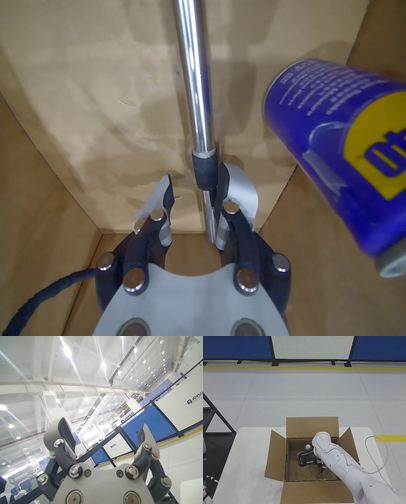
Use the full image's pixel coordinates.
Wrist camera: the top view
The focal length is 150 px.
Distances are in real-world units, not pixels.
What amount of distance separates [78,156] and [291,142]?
0.494 feet

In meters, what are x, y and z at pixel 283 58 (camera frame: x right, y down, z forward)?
(0.051, -0.064, 0.080)

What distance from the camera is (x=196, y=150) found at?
108 millimetres

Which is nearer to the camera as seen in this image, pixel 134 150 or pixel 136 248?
pixel 136 248

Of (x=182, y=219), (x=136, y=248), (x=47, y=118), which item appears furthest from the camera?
(x=182, y=219)

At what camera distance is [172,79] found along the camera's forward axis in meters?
0.088

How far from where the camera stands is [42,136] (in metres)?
0.109

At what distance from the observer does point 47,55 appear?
7.6 centimetres

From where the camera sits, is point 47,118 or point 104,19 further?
point 47,118

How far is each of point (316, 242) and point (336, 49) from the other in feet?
0.434

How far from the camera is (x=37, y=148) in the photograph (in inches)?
4.57

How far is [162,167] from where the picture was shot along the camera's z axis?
5.27 inches

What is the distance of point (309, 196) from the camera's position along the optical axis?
0.398 feet

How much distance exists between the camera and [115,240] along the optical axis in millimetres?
202

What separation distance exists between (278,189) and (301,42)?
0.122m

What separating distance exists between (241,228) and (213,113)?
73mm

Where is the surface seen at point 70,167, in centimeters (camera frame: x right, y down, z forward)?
(-10.5, -0.4, 12.9)
